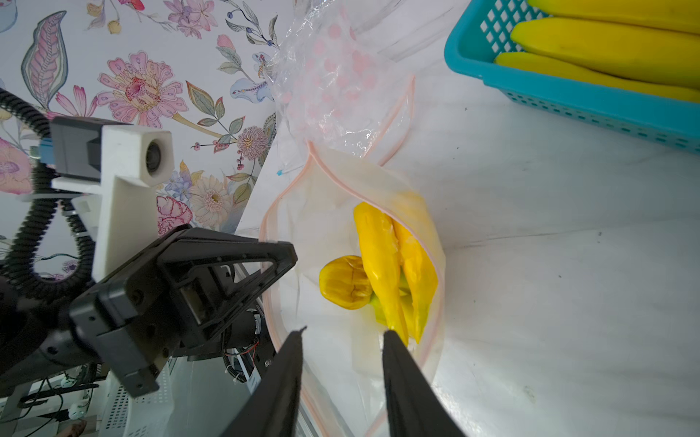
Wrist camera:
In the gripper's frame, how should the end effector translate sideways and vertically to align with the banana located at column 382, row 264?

right 3.2 cm, down 3.8 cm

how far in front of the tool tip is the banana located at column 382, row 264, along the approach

about 9.7 cm

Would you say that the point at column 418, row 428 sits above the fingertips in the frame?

no

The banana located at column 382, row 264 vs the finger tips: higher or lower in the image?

higher

